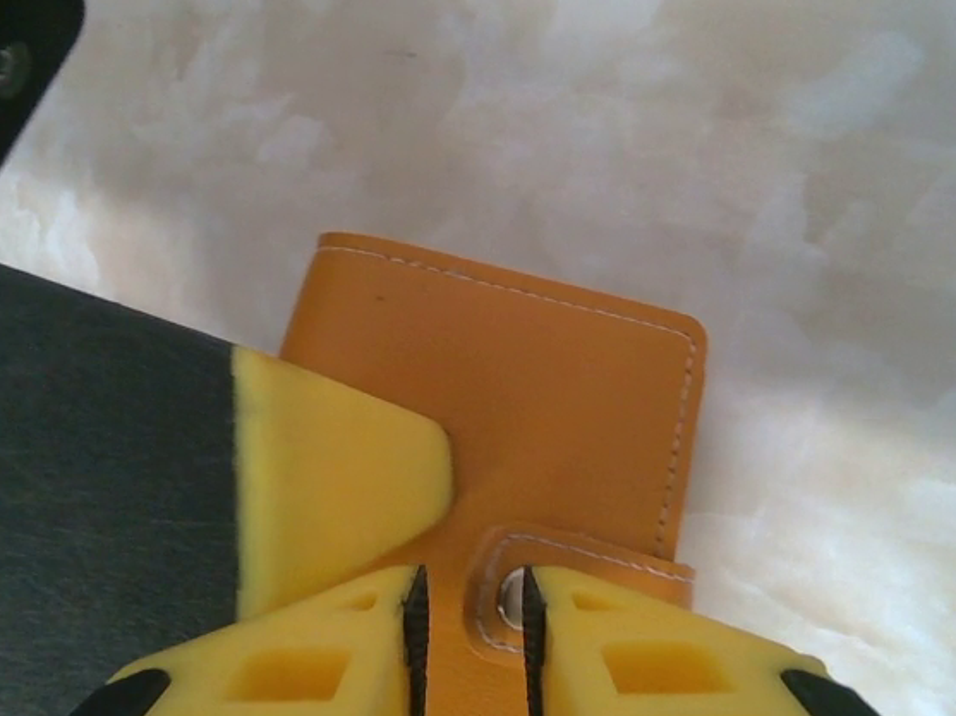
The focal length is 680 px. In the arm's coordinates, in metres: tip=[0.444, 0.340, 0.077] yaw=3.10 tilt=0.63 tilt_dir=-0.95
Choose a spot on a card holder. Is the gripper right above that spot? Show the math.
Card holder: pixel (541, 397)
Spot straight below the gripper: (510, 573)
Error right in the image ≈ 0.003 m
Error up in the image ≈ 0.027 m
Image right, in the arm's axes = (cos(yaw), sin(yaw)) = (cos(3.10), sin(3.10)) = (-0.999, 0.042)
Image up, in the arm's axes = (-sin(yaw), cos(yaw)) = (-0.042, -0.999)
Move = error right × image right + error up × image up = 0.003 × (-0.999, 0.042) + 0.027 × (-0.042, -0.999) = (-0.004, -0.027) m
New position = tip + move = (0.444, 0.340) + (-0.004, -0.027) = (0.440, 0.313) m
Distance to move = √((-0.004)² + (-0.027)²) = 0.027 m
Lined up (within 0.02 m)? 0.027 ≥ 0.02, so no
